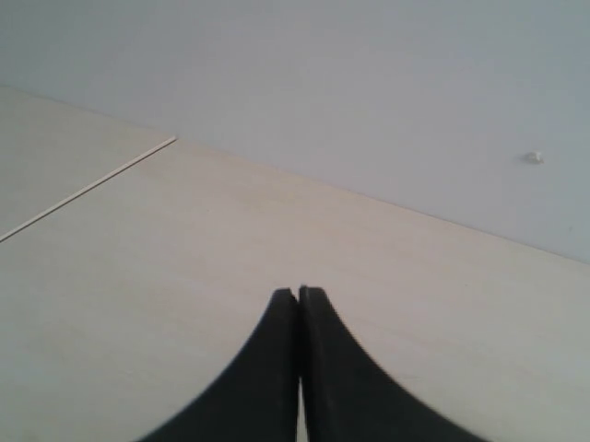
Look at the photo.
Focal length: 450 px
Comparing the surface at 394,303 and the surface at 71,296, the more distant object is the surface at 394,303.
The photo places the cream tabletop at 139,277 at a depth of 0.431 meters.
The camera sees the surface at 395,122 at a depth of 0.613 meters.
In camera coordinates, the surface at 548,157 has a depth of 0.581 meters.
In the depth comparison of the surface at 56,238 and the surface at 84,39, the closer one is the surface at 56,238.
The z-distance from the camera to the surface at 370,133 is 0.632 meters.
